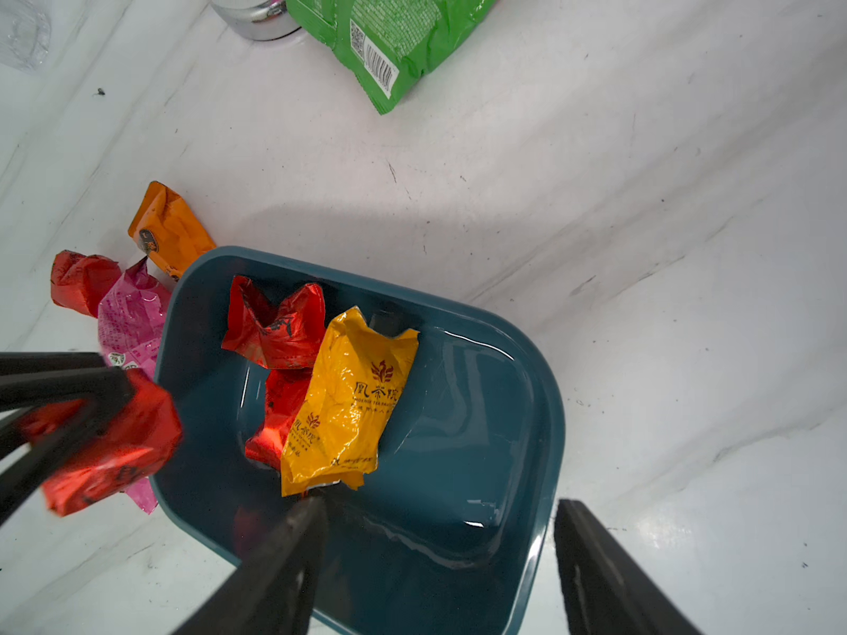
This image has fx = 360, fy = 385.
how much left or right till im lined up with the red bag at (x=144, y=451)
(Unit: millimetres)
Around 135 mm left.
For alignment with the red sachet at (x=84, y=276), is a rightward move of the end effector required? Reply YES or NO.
NO.
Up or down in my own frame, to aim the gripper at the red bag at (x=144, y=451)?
You'd move down.
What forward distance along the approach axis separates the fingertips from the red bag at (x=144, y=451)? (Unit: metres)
Roughly 0.054 m ahead of the tips.
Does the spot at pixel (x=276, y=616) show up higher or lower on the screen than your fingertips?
In the 2D image, the spot at pixel (x=276, y=616) appears lower than the fingertips.
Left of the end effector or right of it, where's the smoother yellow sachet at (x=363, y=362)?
Left, judging by the image.
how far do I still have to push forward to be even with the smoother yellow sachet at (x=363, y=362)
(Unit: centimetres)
9.9 cm along the approach axis.
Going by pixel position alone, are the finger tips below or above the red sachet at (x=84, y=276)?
In the image, the finger tips are below the red sachet at (x=84, y=276).
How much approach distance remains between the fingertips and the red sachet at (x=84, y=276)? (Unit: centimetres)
Close to 21.5 cm.
